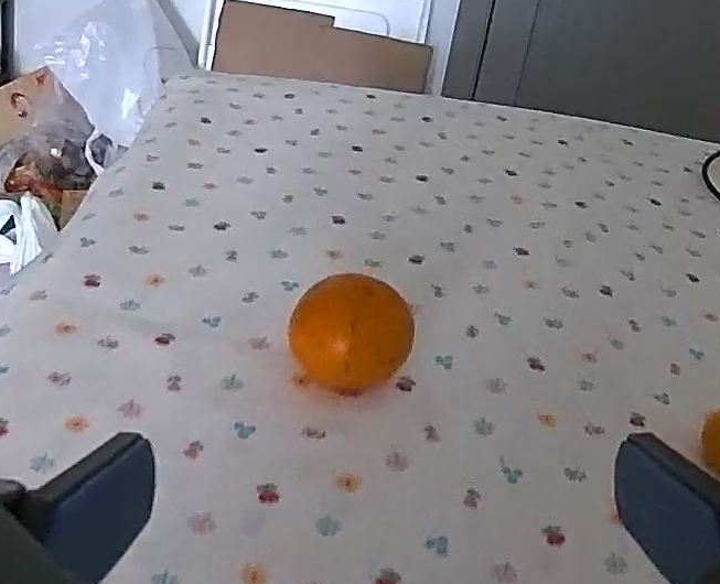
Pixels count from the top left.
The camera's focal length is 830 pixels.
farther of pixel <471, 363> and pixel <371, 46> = Pixel <371, 46>
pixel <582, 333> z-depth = 33.9 cm
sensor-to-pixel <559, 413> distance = 29.5 cm
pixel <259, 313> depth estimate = 31.8 cm
